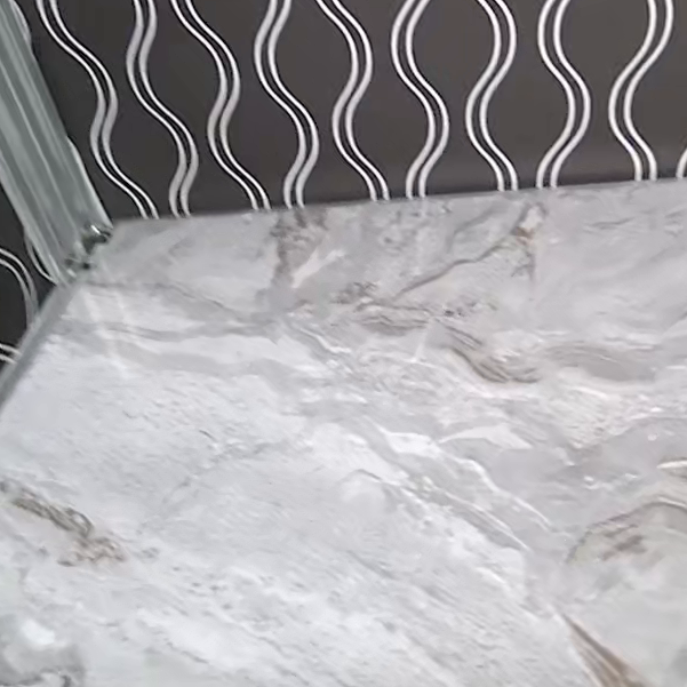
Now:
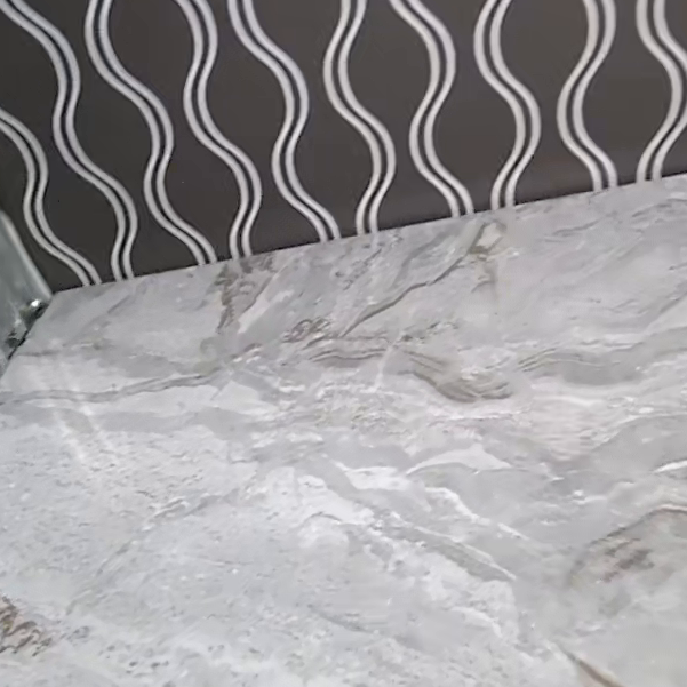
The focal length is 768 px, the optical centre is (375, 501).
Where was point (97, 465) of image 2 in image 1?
[161, 402]
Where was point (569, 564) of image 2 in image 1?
[574, 541]
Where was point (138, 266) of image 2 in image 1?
[195, 204]
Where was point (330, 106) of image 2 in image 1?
[393, 72]
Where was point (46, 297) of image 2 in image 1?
[106, 224]
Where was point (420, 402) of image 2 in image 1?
[455, 378]
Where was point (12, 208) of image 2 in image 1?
[79, 134]
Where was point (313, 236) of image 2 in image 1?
[364, 193]
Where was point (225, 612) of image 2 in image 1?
[276, 549]
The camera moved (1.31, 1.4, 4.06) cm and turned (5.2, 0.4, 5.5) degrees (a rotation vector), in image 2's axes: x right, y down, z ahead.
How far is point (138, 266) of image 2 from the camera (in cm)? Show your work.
Match in image 1: (195, 204)
Lens distortion: small, but non-square pixels can throw off triangulation
Depth by eye ≈ 51.3 cm
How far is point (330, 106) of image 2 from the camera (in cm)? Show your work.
Match in image 1: (393, 72)
Lens distortion: small, but non-square pixels can throw off triangulation
Depth by eye ≈ 43.6 cm
